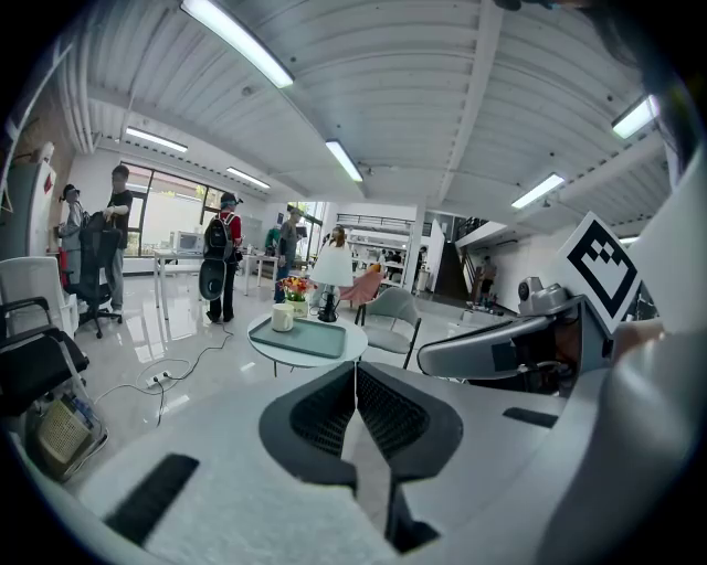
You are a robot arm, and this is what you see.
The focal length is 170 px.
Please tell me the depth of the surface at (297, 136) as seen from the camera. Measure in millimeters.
approximately 2128 millimeters

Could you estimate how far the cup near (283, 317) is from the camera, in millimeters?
approximately 580 millimeters

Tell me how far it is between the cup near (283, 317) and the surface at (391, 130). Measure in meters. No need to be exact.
approximately 2.71 meters

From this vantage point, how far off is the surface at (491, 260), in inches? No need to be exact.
approximately 207 inches

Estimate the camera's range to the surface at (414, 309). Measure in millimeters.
approximately 1337 millimeters

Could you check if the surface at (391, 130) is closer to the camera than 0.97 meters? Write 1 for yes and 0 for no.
0

